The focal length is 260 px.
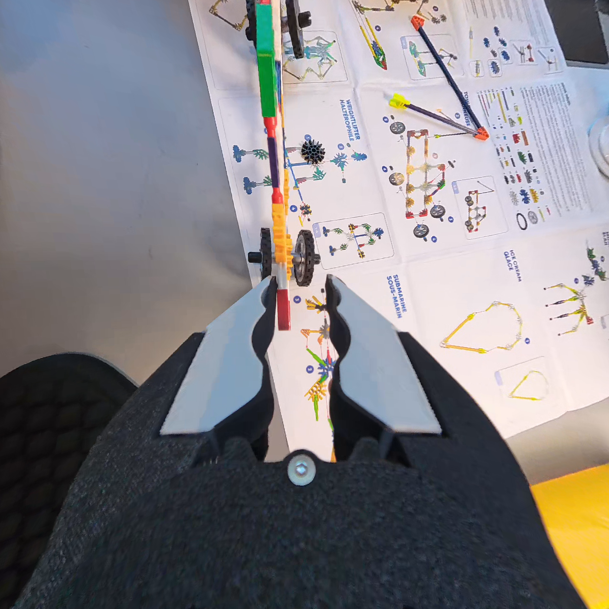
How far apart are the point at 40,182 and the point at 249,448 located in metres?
0.269

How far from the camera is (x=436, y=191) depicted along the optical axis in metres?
0.267

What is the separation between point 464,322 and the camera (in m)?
0.256

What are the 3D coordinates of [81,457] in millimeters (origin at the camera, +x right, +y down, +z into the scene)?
(-146, 100, 167)

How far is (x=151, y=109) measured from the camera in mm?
220

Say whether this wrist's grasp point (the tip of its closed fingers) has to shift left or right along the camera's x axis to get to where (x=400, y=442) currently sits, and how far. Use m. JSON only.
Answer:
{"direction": "right", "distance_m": 0.023}

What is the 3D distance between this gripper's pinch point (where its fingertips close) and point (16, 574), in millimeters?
248

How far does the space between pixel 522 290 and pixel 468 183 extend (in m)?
0.128

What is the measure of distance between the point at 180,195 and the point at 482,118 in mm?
337

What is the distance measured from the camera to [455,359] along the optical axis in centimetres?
24.9

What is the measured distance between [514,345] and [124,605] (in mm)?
333

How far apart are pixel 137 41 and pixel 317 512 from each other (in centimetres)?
35.3

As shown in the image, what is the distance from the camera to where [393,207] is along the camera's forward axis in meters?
0.255

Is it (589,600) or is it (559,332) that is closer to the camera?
(589,600)

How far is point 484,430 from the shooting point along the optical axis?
63 millimetres

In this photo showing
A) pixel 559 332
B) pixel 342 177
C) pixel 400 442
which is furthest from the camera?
pixel 559 332

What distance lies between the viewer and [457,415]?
0.066 meters

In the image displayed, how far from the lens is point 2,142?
0.640ft

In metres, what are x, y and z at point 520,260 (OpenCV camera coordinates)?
(0.233, -0.048, 0.277)

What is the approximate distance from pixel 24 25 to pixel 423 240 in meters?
0.386

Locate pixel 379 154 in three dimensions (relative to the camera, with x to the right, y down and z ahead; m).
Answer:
(0.076, -0.152, 0.258)

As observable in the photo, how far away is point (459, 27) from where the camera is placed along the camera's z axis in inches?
11.58

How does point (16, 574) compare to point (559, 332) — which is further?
point (559, 332)

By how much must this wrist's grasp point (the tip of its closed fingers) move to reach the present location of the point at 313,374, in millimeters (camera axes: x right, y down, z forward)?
(8, 75, 70)

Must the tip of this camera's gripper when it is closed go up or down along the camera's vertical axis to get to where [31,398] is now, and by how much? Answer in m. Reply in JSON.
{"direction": "down", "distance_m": 0.075}

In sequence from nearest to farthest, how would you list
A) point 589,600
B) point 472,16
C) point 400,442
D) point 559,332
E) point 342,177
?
point 400,442, point 589,600, point 342,177, point 559,332, point 472,16
